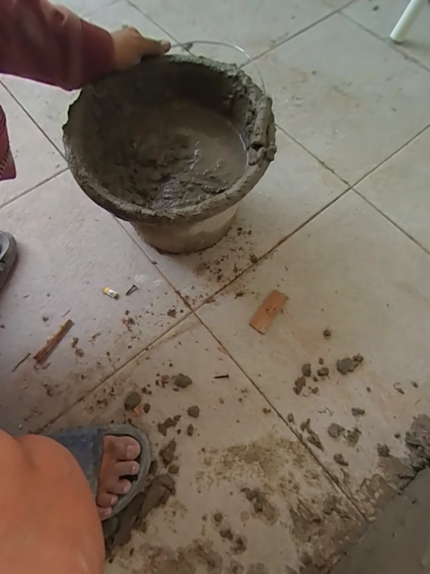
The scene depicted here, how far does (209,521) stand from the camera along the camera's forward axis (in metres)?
0.420

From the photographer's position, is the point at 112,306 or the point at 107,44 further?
the point at 112,306

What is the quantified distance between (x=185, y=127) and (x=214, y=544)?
624 millimetres

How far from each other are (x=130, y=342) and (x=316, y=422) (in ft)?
1.045

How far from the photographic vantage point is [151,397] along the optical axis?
476 mm

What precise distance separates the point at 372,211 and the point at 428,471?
43.8cm

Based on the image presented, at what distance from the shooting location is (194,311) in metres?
0.526

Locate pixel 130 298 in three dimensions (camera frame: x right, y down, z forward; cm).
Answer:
(-14.6, 2.0, 52.8)

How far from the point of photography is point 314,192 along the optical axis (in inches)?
24.06

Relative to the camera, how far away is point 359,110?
665mm

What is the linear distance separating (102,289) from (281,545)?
18.23 inches

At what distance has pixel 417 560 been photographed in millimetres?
319

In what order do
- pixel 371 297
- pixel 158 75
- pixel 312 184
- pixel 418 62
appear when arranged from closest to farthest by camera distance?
pixel 158 75
pixel 371 297
pixel 312 184
pixel 418 62

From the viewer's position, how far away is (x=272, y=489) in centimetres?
43.4

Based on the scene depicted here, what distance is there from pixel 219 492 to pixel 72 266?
1.431 ft

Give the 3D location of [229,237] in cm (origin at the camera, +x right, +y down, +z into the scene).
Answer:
(2.8, -9.2, 57.0)

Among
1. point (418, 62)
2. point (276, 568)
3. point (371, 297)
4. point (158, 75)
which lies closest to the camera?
point (276, 568)

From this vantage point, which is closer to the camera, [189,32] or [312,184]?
[312,184]

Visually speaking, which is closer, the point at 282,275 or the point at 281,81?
the point at 282,275

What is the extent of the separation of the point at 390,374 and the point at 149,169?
1.635 ft

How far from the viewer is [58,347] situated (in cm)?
49.9

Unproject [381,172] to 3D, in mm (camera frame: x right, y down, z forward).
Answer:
(334, -229, 611)

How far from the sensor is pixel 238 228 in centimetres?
57.7
